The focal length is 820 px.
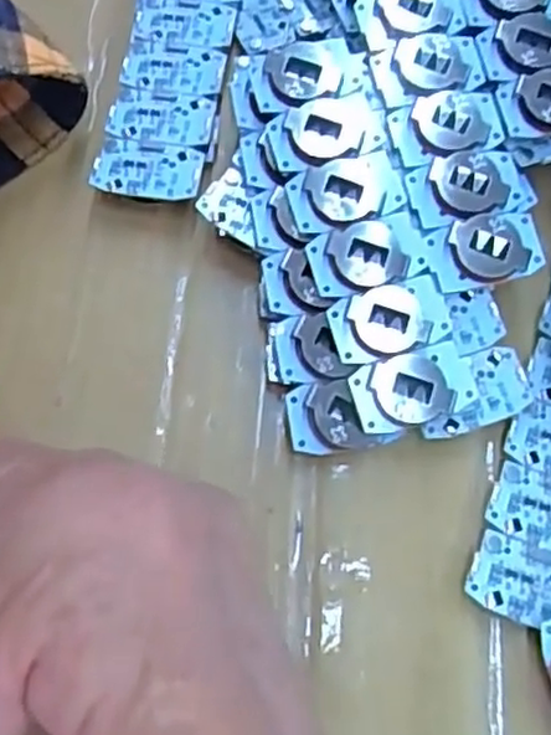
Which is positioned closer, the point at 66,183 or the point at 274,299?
the point at 274,299

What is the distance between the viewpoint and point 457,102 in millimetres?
217

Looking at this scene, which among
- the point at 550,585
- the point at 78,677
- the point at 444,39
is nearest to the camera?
the point at 78,677

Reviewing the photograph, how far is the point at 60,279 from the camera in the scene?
0.737ft

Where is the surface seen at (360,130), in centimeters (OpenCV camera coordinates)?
(2.3, -6.4, 21.7)

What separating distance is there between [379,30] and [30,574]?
0.18 meters

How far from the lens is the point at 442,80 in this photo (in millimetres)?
219

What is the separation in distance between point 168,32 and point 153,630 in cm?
19.3

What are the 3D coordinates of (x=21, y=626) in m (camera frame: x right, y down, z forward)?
(-0.033, 0.033, 0.110)

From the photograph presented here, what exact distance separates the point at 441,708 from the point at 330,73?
0.526 ft

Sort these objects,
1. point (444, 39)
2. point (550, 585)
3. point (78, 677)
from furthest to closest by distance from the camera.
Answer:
point (444, 39)
point (550, 585)
point (78, 677)

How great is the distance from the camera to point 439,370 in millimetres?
203

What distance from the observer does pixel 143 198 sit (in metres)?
0.23

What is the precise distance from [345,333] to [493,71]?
3.38 inches

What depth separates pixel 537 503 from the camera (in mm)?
205

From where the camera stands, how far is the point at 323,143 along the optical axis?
0.21 meters

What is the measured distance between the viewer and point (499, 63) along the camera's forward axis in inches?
8.71

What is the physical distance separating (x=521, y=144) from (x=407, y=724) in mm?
149

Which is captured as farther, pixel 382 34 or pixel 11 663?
pixel 382 34

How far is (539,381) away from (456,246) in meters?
0.04

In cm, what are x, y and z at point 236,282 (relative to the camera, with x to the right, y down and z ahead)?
(-1.1, -2.4, 23.0)

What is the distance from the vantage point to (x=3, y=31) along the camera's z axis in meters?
0.20

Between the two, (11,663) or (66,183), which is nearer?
(11,663)
